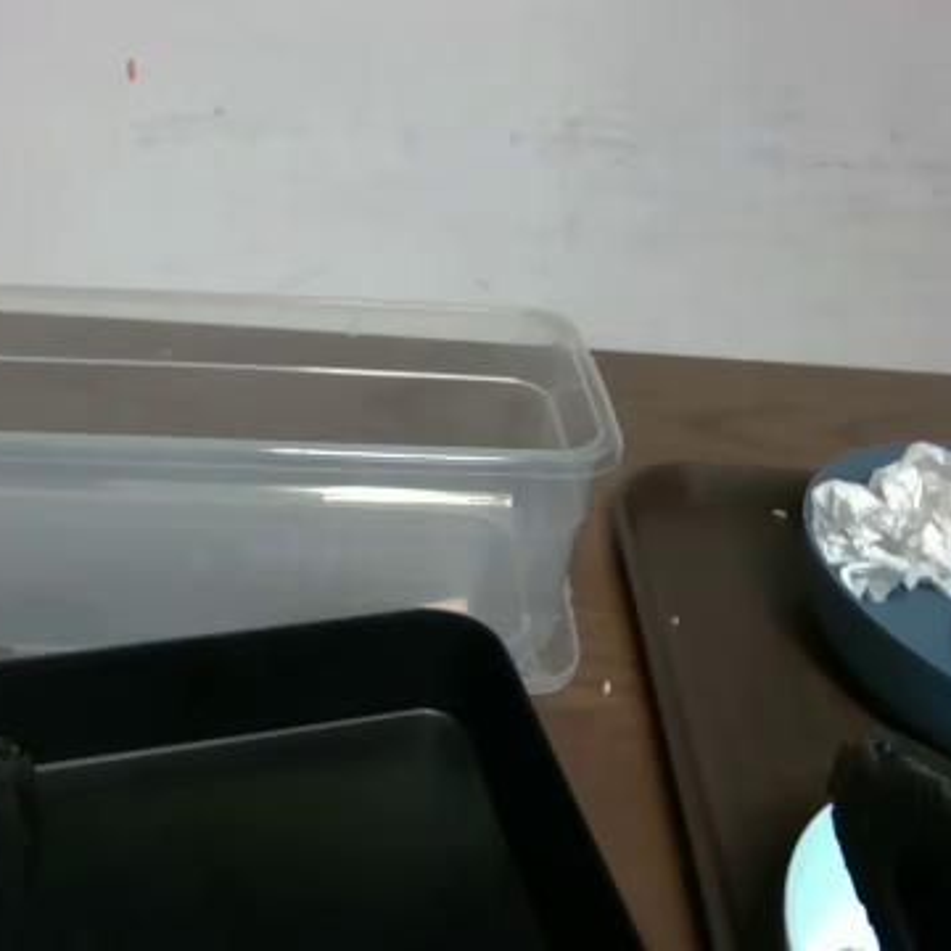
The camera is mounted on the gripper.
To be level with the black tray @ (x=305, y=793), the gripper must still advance 5 in.
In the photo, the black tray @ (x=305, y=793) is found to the left of the gripper.
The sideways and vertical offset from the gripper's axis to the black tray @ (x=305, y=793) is 2 in to the left and 6 in down.
